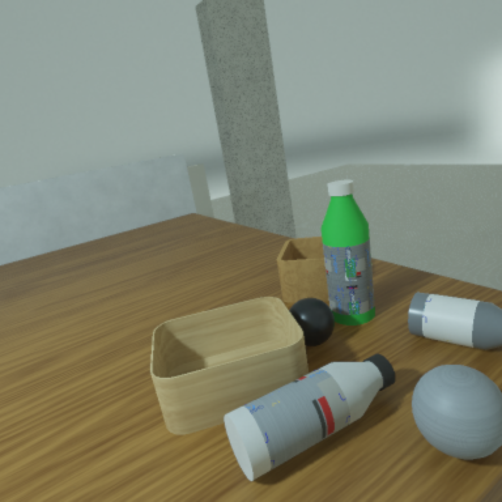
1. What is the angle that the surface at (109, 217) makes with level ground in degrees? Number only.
90
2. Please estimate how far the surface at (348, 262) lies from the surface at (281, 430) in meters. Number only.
0.228
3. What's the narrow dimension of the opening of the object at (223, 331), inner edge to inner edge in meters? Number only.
0.114
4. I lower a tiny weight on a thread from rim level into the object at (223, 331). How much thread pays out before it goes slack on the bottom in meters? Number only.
0.059
